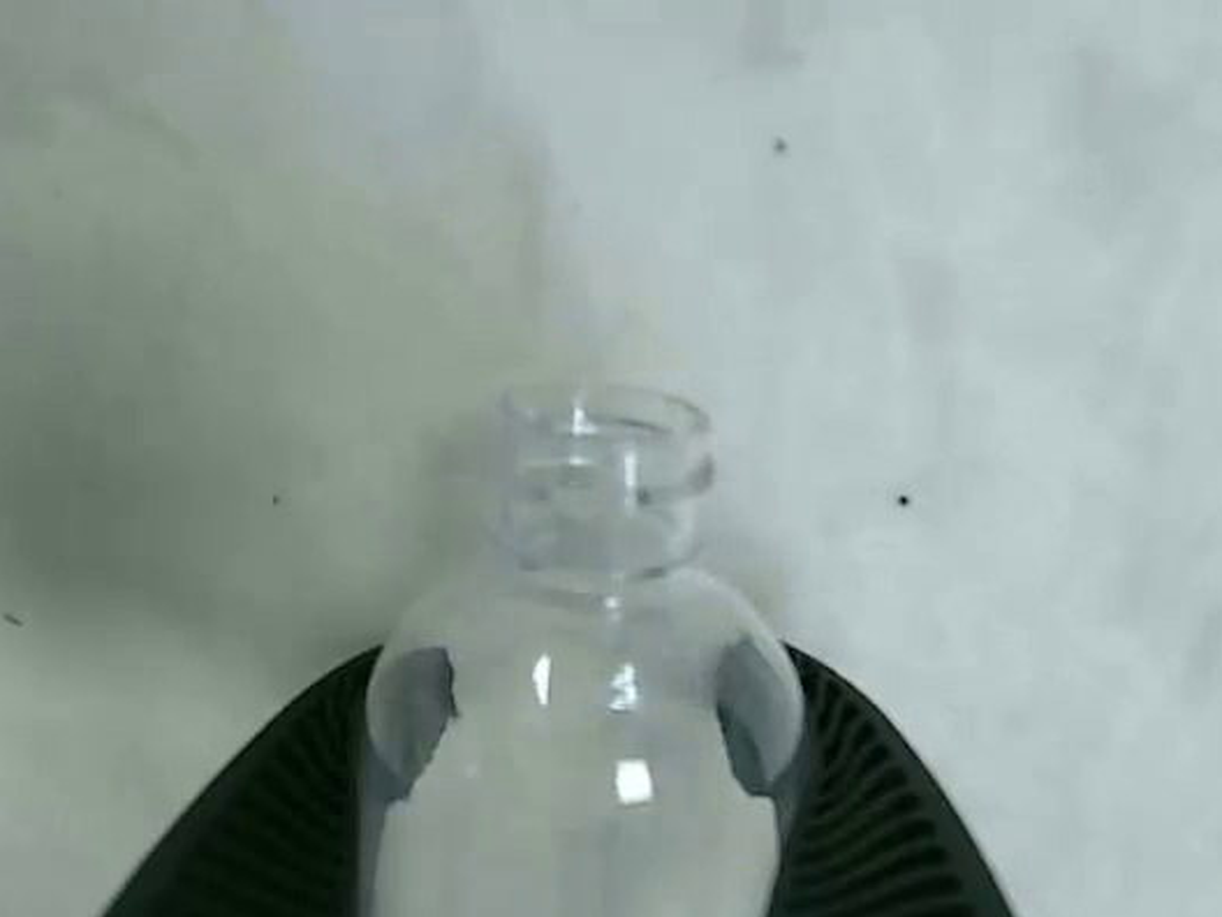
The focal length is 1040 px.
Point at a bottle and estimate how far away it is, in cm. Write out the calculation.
Location: (584, 707)
Edge pixels: (370, 747), (796, 752)
Size in the image = sqrt((796 - 370)**2 + (752 - 747)**2) = 426 px
Real size ~ 4.6 cm
Depth = focal length * real size / size in the image = 1040 * 4.6 / 426 = 11.2 cm
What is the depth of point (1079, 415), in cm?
11.2
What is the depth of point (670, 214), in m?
0.105
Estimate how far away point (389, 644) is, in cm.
12.6
